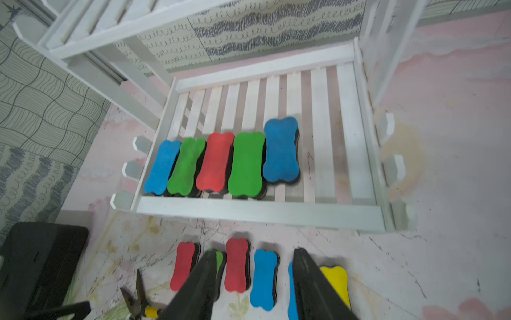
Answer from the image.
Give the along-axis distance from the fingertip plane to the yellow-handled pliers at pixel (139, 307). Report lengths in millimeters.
108
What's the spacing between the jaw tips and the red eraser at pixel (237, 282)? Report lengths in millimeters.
226
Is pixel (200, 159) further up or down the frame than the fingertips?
up
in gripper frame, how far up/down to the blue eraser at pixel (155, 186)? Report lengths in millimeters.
down: 45
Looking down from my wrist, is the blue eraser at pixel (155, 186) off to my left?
yes
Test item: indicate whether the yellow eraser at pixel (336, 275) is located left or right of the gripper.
right
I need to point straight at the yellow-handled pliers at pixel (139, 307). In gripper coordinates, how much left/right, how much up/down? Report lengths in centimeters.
left: 20, down: 28
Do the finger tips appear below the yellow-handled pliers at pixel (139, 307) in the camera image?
no
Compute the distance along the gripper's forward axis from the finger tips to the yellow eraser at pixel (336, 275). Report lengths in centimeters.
9
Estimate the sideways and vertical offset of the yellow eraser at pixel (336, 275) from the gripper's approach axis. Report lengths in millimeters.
right: 112, down: 155
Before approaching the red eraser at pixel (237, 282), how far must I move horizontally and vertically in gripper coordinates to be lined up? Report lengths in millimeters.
left: 26, down: 199
